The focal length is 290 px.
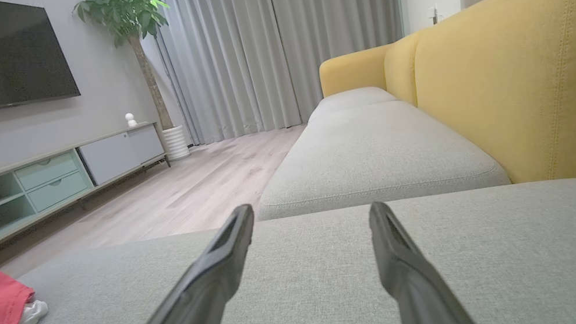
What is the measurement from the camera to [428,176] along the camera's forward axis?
0.563 meters

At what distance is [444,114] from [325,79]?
1.898 m

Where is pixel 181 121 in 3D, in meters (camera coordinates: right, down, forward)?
(-1.445, -0.541, 4.084)

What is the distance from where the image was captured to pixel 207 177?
2.356 m

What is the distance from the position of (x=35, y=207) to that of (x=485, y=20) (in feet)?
7.995

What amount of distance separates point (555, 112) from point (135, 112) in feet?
11.679

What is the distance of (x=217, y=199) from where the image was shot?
1788mm

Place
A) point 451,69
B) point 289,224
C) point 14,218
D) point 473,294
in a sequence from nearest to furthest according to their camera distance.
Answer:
point 473,294, point 289,224, point 451,69, point 14,218

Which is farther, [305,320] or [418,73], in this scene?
[418,73]

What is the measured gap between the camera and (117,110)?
10.071 ft

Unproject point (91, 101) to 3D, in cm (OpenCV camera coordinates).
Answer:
(-181.4, -55.1, 280.1)

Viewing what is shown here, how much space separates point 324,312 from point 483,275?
0.147m

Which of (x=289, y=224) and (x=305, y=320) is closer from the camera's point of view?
(x=305, y=320)

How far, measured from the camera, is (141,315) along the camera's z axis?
1.001 ft

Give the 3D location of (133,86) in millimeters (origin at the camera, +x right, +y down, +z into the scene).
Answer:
(-1689, -821, 3339)

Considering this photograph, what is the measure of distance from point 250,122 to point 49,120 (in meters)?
2.107

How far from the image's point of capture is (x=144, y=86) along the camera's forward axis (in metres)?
3.515

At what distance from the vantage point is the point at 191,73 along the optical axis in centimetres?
389.5

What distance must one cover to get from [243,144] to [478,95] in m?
2.842

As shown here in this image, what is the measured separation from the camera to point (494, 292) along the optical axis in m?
0.215

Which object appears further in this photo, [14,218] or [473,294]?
[14,218]

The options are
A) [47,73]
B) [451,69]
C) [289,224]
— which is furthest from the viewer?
[47,73]

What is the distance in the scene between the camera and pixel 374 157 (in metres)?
0.681
